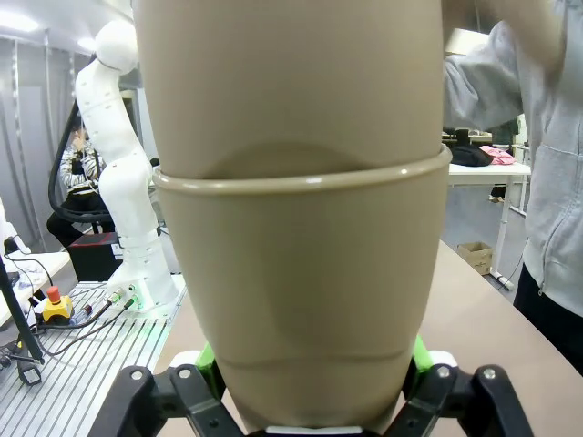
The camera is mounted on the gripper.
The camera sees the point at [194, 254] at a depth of 7 centimeters.
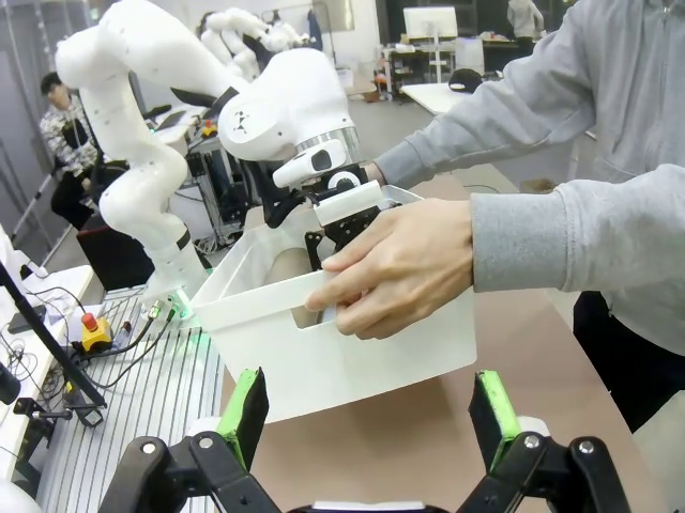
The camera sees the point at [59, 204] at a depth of 241 centimeters.
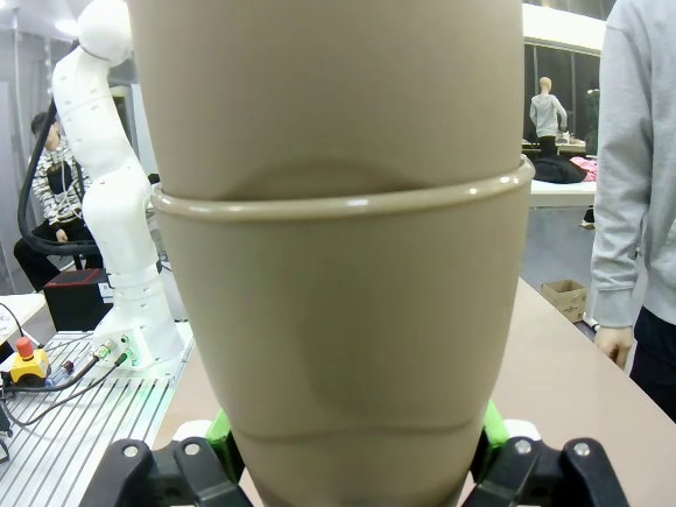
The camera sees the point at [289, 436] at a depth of 8 centimeters.
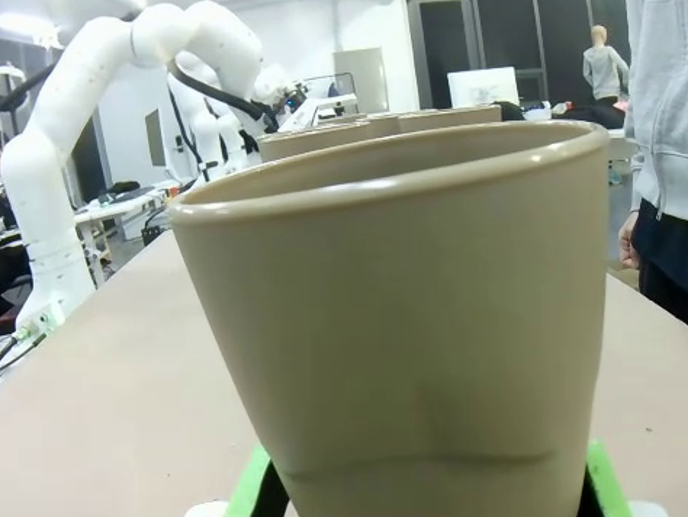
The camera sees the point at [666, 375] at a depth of 27 centimeters.
